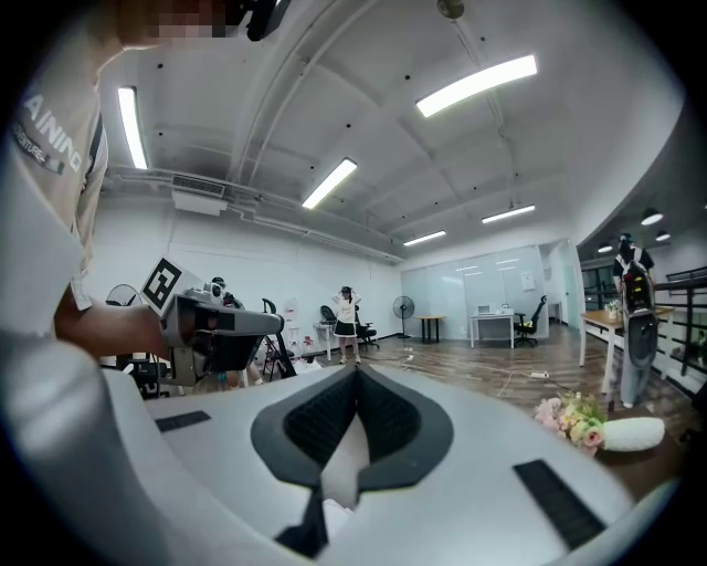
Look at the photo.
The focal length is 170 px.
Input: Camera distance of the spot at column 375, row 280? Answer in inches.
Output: Maybe 216.7 in.
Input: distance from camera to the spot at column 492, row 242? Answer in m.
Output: The spot at column 492, row 242 sits about 3.797 m away.
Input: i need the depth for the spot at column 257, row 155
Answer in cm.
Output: Estimated at 214.6 cm.
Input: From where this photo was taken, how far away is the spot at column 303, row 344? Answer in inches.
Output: 127.8 in from the camera.
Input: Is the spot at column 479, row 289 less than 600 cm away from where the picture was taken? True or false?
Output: True
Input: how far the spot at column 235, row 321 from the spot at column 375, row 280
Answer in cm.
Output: Best guess: 539.6 cm.
